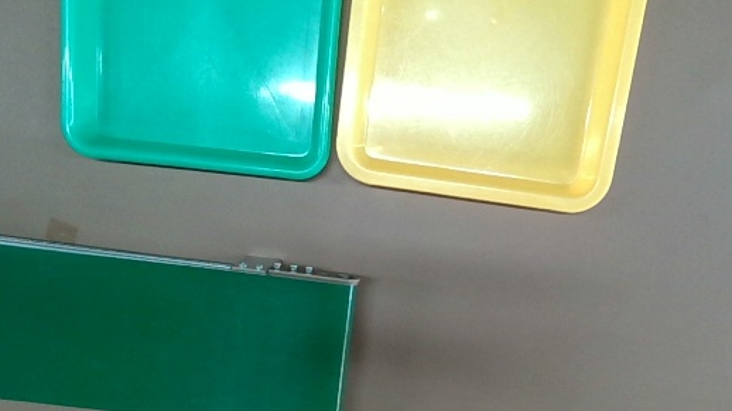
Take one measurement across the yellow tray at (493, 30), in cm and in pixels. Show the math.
Actual span ≈ 26.5 cm
Opposite edges: (348, 35), (631, 68)
Span in the image = √((631 − 348)² + (68 − 35)²) = 285 px
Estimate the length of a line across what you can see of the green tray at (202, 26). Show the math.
Actual span ≈ 25.3 cm
Opposite edges: (62, 50), (337, 50)
Span in the image = 337 − 62 = 275 px
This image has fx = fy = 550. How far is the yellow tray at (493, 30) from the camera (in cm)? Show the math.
Distance = focal length × actual span / span in the image = 550 × 26.5 / 285 = 51.1 cm
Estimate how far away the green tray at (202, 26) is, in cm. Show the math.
Distance = focal length × actual span / span in the image = 550 × 25.3 / 275 = 50.6 cm
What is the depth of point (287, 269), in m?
0.51
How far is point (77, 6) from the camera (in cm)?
50.1
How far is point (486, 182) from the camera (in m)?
0.54
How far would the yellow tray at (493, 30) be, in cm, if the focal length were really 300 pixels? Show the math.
Distance = focal length × actual span / span in the image = 300 × 26.5 / 285 = 27.9 cm
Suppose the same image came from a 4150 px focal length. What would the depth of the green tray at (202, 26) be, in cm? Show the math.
Distance = focal length × actual span / span in the image = 4150 × 25.3 / 275 = 381.8 cm
